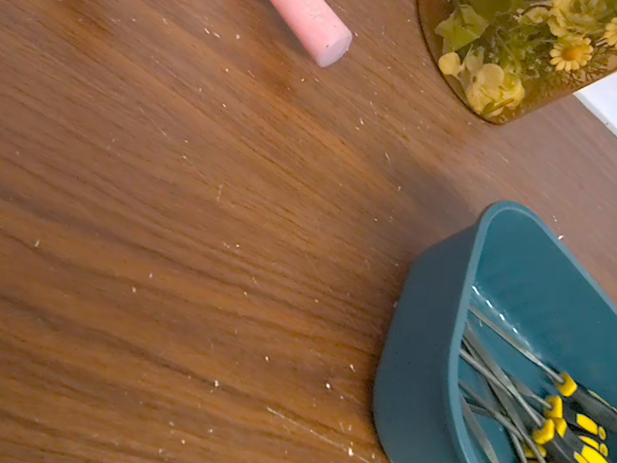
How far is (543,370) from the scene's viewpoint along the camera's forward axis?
0.393 m

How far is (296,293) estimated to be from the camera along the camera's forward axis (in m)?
0.279

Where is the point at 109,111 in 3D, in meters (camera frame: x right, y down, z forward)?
(-0.095, -0.053, 0.240)

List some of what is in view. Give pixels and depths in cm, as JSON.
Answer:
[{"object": "teal storage box", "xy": [420, 397], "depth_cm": 24.8}]

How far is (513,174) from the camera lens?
46.1cm

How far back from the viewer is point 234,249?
26.3cm

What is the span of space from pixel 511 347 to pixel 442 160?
0.134m

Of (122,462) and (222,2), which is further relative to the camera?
(222,2)

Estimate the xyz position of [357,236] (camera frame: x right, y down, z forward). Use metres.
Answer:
(0.029, 0.004, 0.320)

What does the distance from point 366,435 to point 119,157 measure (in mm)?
184

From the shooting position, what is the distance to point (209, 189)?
264 mm

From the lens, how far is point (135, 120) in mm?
247

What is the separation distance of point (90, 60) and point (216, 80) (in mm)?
69

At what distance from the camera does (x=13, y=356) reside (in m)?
0.189

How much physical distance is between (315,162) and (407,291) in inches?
3.53

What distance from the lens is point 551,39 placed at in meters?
0.380

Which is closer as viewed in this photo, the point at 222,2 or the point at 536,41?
the point at 222,2

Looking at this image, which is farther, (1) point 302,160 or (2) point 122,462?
(1) point 302,160
